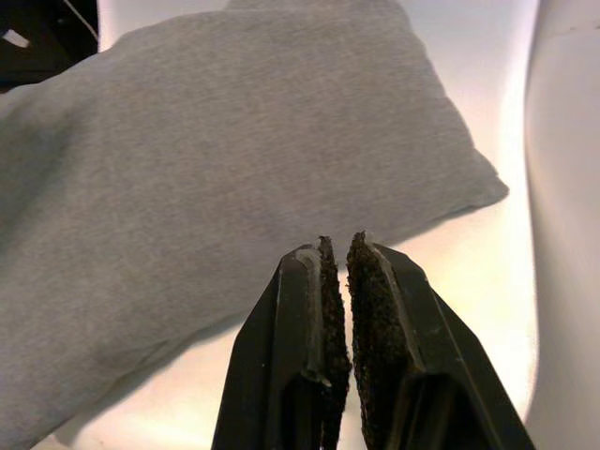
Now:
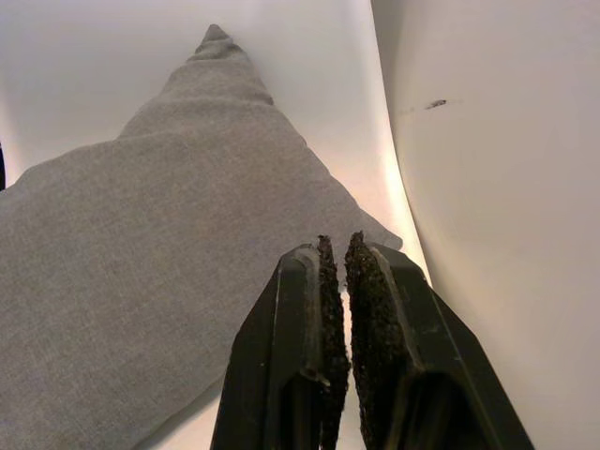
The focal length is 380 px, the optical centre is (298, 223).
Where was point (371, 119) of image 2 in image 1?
[508, 40]
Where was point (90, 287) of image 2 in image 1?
[178, 163]
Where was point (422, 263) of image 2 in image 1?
[524, 220]
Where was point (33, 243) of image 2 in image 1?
[126, 107]
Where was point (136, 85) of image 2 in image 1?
out of view
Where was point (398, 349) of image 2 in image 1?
on the gripper
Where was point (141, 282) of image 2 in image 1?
[229, 169]
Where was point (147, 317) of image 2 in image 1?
[231, 207]
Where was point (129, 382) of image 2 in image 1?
[205, 268]
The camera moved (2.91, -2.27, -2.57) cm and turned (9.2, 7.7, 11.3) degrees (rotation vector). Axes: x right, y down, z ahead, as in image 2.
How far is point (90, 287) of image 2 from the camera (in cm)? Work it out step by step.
Match in image 1: (178, 163)
Lens distortion: small
Without the rotation = (178, 163) rotated by (-9.2, -7.7, -11.3) degrees = (116, 254)
Shift in y = 254 − 287 = -33 px
Pixels from centre = 254 − 223 = 31 px
Depth = (focal length × move down − pixels from centre × move ahead) / shift = (380 × (-2.27) − 31 × (-2.57)) / (-33) = (-862.6 − (-79.67)) / (-33) = -782.93 / (-33) = 23.7 cm
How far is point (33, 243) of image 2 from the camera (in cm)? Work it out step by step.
Match in image 1: (126, 107)
Lens distortion: small
Without the rotation = (126, 107) rotated by (-9.2, -7.7, -11.3) degrees = (52, 207)
Shift in y = 207 − 243 = -36 px
Pixels from centre = 207 − 223 = -16 px
Depth = (focal length × move down − pixels from centre × move ahead) / shift = (380 × (-2.27) − (-16) × (-2.57)) / (-36) = (-862.6 − 41.12) / (-36) = -903.72 / (-36) = 25.1 cm
